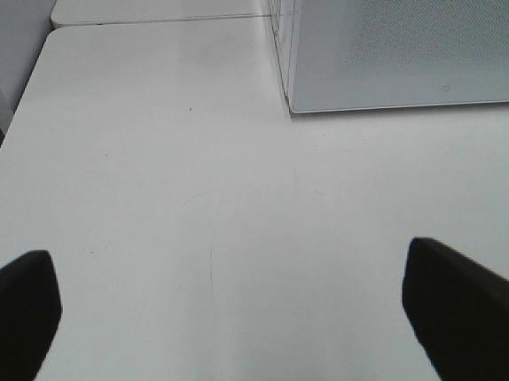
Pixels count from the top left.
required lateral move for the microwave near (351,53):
Right.
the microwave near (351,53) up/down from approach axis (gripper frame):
5 centimeters up.
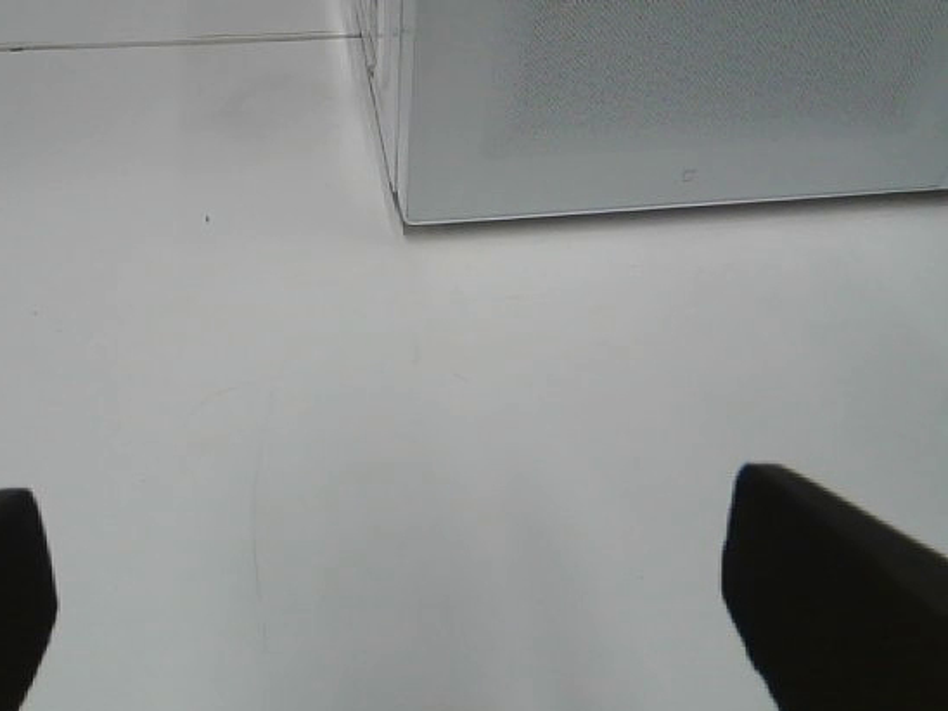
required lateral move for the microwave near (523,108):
Right.
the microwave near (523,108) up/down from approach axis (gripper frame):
4 centimeters up.
